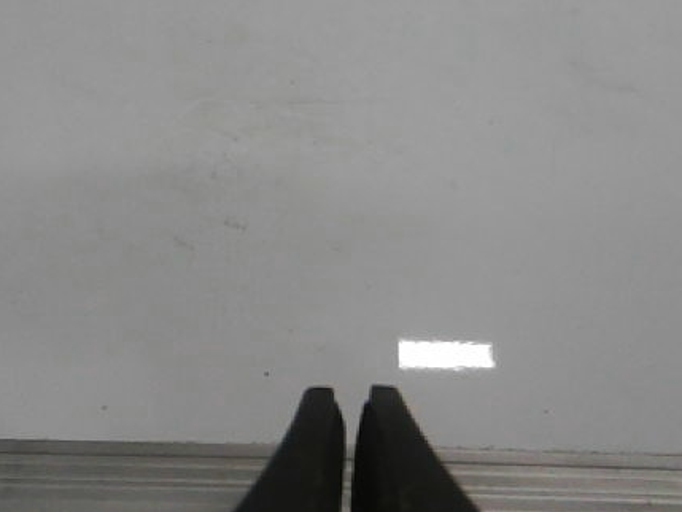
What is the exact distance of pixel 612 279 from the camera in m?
0.17

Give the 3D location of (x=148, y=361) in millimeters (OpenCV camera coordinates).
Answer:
(-42, 23, 175)

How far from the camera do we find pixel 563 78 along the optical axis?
0.571ft

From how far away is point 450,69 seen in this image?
175 mm

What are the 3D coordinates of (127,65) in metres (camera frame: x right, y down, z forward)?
(-0.049, -0.043, 0.178)

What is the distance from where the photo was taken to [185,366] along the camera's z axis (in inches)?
6.89

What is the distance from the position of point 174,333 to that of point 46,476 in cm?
4.0

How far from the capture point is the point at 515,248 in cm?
17.3

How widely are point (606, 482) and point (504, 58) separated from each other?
0.10m

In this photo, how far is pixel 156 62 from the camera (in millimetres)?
178

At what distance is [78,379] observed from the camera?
176 mm

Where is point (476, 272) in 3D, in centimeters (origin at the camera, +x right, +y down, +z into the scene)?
(3.0, 0.4, 17.4)

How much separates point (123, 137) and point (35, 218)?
0.087 ft

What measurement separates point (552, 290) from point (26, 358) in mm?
117

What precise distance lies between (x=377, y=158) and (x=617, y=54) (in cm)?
5.8

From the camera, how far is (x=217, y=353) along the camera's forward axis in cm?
17.5

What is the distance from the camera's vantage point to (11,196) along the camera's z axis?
0.584 feet

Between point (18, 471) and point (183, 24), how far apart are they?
105mm
